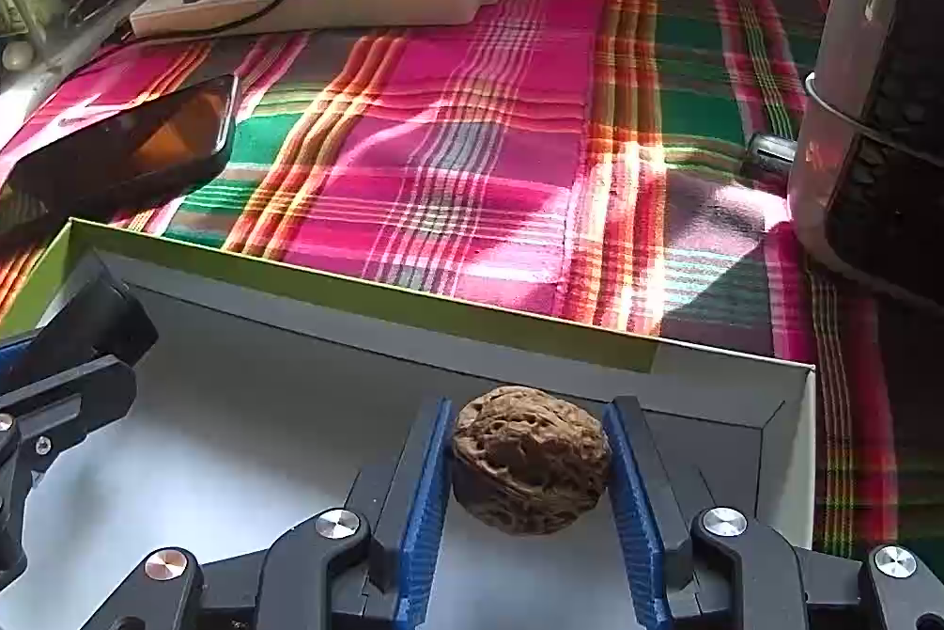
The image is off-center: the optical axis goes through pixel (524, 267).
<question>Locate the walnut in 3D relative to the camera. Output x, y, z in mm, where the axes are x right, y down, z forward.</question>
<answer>(1, 33, 99)</answer>
